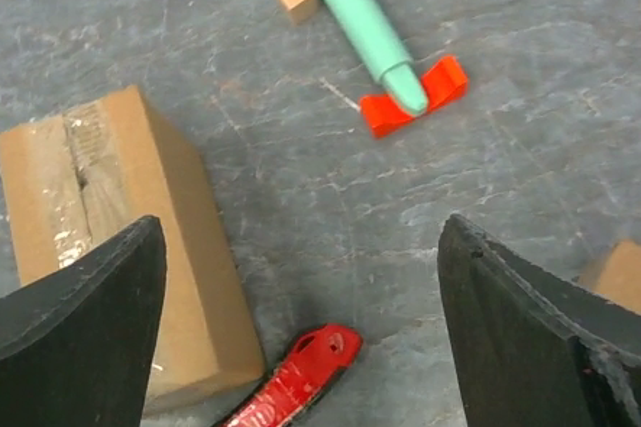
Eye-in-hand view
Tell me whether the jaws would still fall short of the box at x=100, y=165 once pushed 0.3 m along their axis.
No.
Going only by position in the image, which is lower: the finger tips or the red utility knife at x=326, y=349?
The red utility knife at x=326, y=349.
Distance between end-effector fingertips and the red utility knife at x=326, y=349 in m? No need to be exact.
0.27 m.
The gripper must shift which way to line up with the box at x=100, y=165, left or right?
Left.
